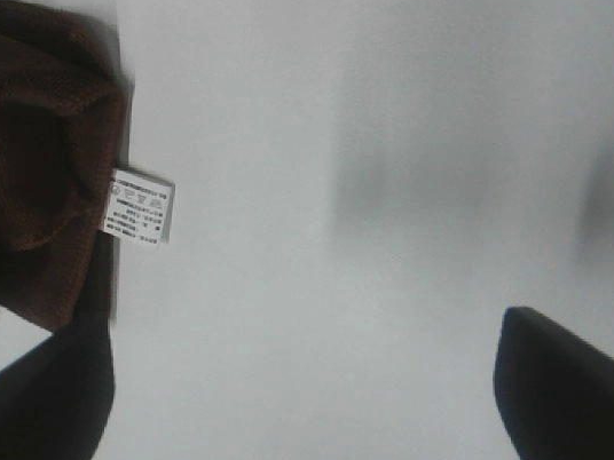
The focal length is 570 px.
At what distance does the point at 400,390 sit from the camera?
0.644 feet

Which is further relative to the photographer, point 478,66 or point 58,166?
point 58,166

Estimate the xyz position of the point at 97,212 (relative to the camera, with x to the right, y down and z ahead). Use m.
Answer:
(-0.081, -0.007, 0.222)

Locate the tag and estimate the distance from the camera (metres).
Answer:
[138,208], 0.222 metres

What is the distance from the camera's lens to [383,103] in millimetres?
173

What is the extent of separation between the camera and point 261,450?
0.229 m

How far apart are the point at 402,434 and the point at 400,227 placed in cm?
7.4

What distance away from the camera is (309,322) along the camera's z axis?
8.05 inches

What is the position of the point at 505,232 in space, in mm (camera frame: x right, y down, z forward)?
(57, 1, 166)

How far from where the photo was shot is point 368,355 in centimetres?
19.8

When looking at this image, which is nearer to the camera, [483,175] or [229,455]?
[483,175]

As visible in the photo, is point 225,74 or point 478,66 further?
point 225,74

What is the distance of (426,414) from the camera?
19.4cm

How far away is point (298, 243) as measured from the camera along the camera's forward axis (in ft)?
0.649

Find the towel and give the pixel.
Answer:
(14, 180)

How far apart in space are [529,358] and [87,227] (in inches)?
6.84

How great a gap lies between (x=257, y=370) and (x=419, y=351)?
0.065m

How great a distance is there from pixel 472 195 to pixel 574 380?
0.269ft

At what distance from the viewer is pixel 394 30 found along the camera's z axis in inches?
6.51
